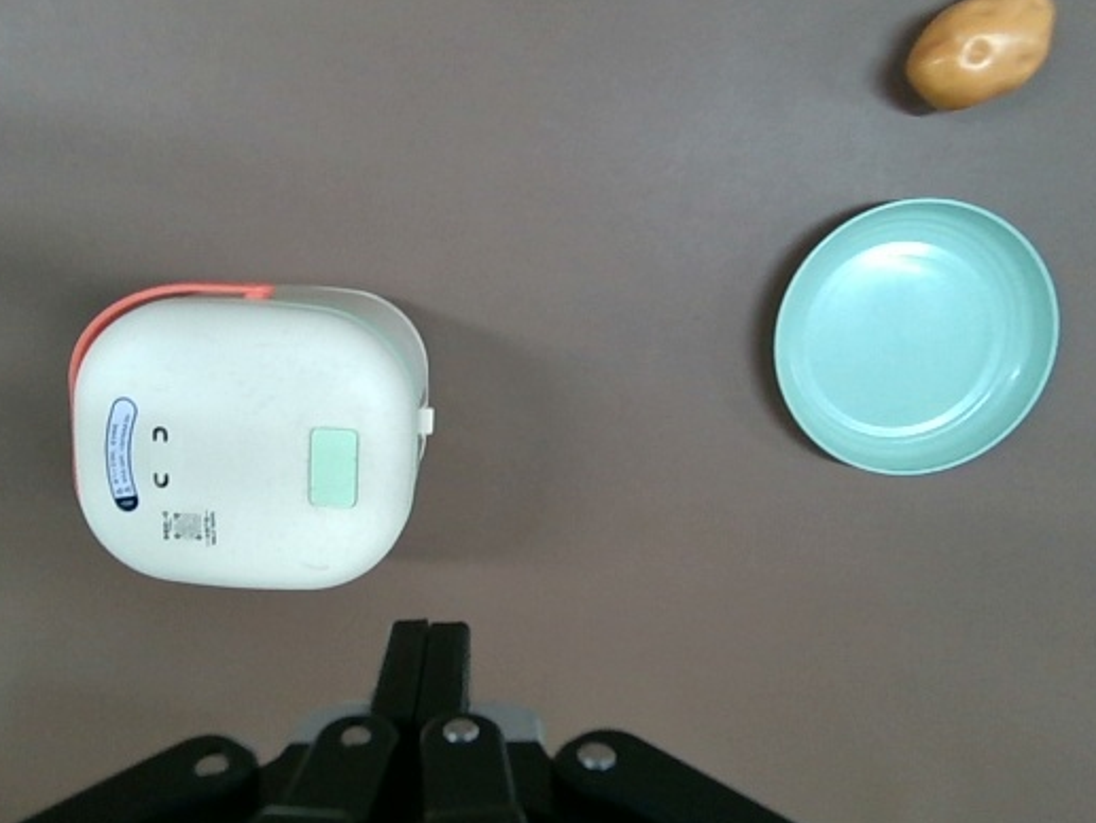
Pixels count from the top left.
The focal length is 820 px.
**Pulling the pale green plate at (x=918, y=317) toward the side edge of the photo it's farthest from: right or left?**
left

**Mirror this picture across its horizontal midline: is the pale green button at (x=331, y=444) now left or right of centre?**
left

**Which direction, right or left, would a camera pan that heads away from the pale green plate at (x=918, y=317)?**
left

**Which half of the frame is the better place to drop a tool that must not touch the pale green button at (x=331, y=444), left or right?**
right

